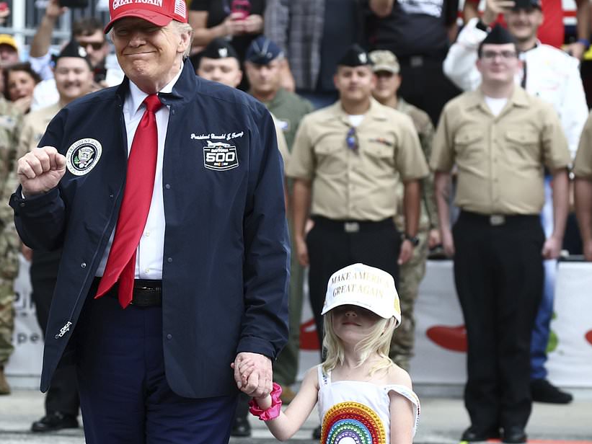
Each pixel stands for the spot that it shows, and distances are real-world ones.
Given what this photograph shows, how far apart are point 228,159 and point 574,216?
15.4m

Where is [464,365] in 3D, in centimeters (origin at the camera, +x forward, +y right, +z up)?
(2024, 132, -113)

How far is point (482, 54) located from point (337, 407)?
843 centimetres

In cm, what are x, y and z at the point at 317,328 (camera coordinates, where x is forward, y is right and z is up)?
(1768, 15, -73)

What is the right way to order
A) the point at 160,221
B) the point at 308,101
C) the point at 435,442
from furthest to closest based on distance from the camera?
the point at 308,101 > the point at 435,442 > the point at 160,221

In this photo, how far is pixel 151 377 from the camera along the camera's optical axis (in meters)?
8.04

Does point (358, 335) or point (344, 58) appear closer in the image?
point (358, 335)

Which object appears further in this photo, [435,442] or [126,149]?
[435,442]

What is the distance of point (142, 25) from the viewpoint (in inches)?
314

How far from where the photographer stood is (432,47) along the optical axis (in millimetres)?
21830

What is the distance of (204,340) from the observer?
26.2 ft

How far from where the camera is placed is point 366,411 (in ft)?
28.3

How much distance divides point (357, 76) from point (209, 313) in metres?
9.47

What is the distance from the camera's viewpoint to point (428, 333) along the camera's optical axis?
2035cm

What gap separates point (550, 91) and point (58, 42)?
35.5 ft

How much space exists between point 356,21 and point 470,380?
6.58 metres

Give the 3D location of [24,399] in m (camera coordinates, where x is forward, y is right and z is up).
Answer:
(20.05, -2.11, -1.38)

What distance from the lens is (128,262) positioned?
26.1ft

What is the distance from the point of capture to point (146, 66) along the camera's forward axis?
8.05 meters

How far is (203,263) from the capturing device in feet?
26.2

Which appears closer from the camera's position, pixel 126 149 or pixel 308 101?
pixel 126 149

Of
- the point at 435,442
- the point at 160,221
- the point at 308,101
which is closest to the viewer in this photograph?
the point at 160,221

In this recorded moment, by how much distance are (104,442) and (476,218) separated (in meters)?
8.65
